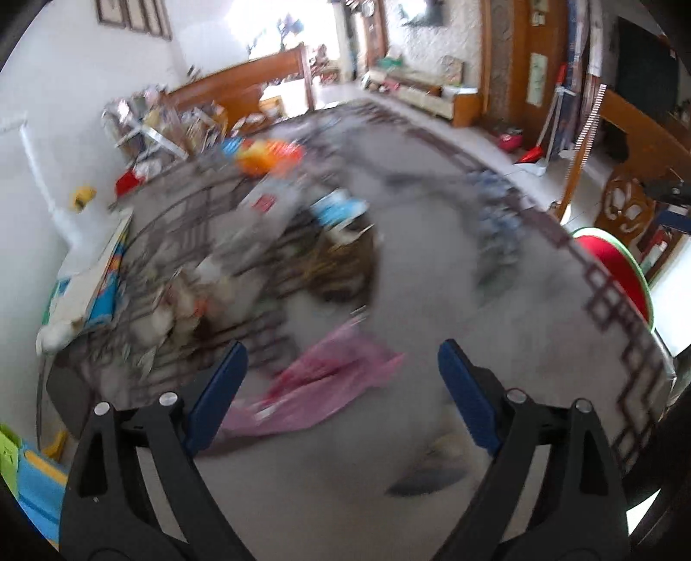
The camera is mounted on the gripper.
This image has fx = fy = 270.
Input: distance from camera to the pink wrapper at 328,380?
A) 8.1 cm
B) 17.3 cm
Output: B)
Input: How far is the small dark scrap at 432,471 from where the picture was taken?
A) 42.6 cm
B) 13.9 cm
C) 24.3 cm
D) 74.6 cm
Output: B)
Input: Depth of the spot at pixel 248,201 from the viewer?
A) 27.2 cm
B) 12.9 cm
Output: A)
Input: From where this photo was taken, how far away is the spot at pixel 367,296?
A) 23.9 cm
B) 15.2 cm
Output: A)
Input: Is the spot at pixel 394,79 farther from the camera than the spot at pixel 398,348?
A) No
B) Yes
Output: B)
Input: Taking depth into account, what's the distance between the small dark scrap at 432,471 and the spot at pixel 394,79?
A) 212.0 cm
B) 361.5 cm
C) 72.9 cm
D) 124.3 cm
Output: B)
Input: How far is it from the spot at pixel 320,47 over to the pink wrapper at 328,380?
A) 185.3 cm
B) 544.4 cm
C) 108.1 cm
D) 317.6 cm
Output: B)
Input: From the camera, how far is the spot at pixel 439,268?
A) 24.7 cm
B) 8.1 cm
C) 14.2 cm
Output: A)
